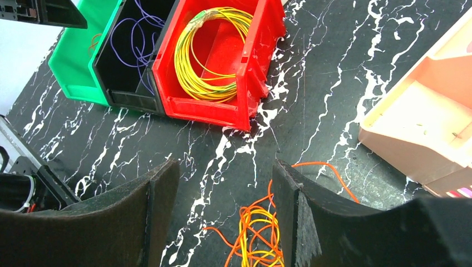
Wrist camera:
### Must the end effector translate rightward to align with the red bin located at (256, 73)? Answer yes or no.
Yes

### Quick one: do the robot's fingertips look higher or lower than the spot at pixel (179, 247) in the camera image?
The robot's fingertips are higher in the camera image.

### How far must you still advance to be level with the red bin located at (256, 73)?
0.136 m ahead.

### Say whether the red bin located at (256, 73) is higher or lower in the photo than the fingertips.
In the photo, the red bin located at (256, 73) appears higher than the fingertips.

